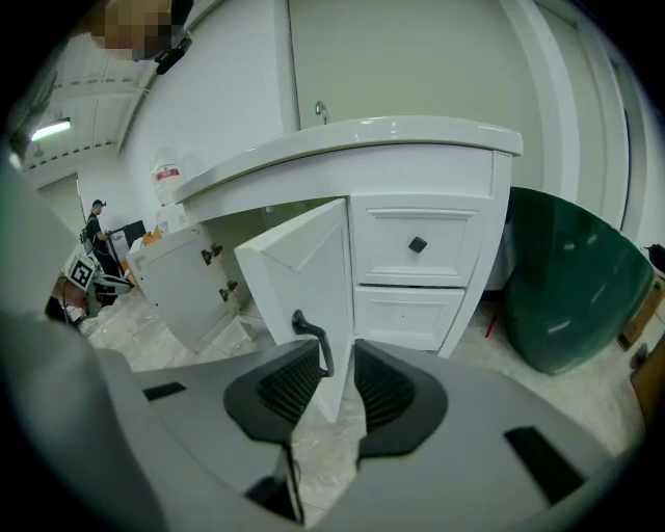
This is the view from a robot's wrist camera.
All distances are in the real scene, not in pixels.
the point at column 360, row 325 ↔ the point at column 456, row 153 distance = 507 mm
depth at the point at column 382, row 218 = 305 mm
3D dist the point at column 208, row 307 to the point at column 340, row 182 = 673 mm
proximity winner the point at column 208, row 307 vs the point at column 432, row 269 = The point at column 432, row 269
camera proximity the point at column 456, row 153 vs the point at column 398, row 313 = The point at column 456, row 153
